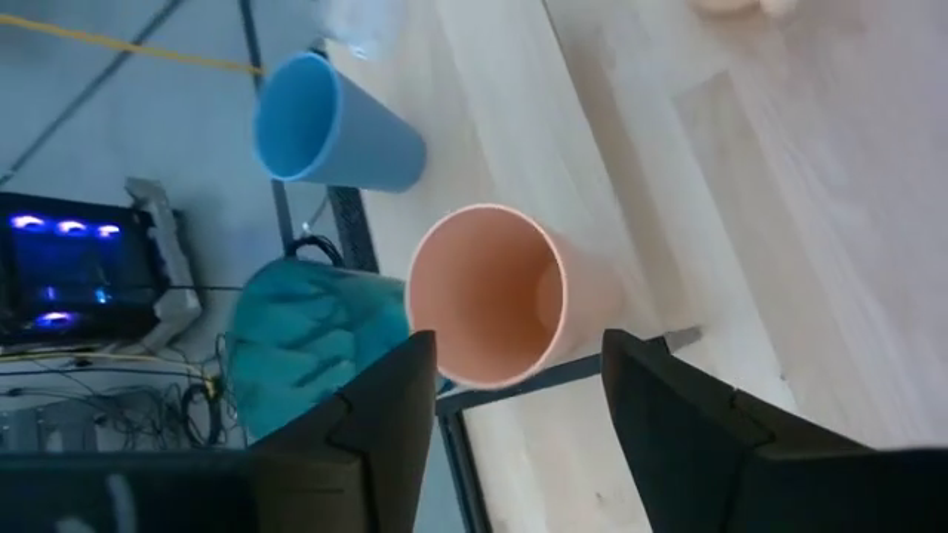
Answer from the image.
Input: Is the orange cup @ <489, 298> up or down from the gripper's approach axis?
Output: Down
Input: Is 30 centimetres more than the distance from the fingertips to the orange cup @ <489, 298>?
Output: Yes
